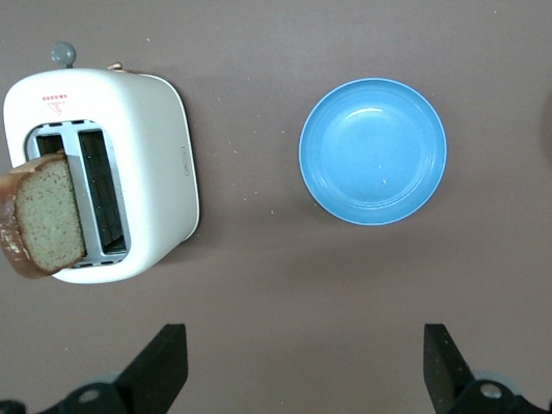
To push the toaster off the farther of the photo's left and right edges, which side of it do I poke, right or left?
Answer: left
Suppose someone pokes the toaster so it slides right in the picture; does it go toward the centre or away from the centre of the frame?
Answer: toward the centre
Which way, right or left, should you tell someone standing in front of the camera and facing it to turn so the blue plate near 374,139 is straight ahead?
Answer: left
